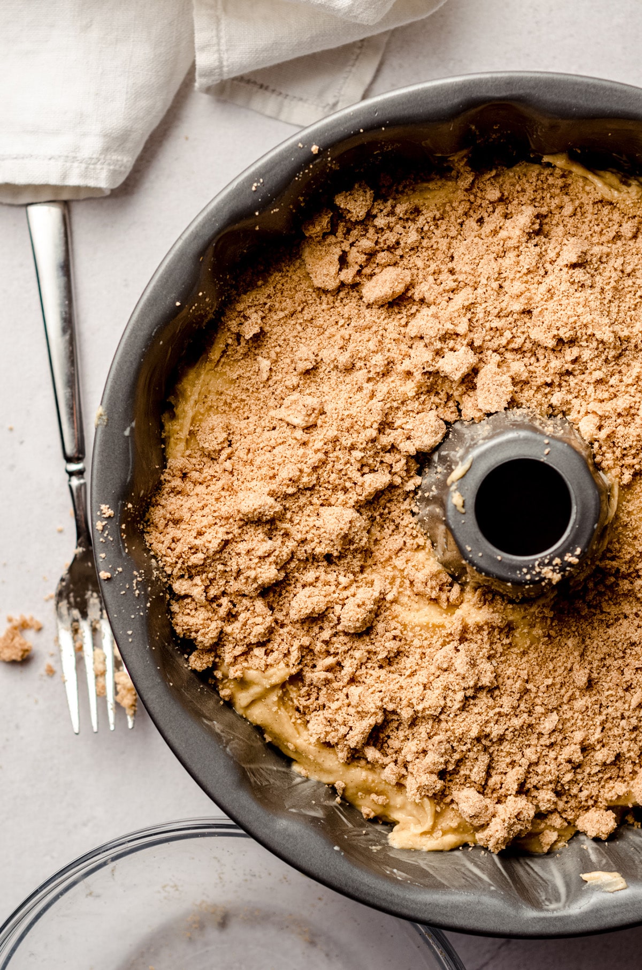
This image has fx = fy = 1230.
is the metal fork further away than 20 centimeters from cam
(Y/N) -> Y
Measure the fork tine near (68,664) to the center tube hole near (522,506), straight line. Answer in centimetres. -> 15.8
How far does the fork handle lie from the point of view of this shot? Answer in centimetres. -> 40.9
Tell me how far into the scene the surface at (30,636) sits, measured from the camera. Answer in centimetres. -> 42.2
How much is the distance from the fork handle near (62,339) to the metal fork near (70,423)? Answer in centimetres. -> 2.8
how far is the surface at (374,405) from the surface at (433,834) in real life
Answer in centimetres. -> 12.6
